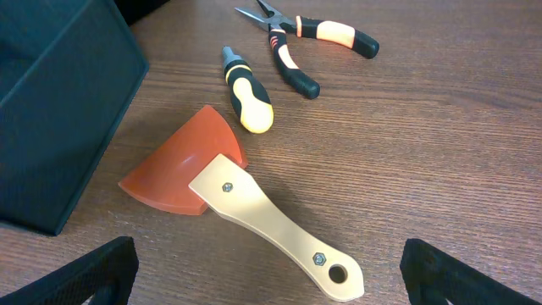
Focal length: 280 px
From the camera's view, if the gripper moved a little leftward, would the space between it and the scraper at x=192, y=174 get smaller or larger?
smaller
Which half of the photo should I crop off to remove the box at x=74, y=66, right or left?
left
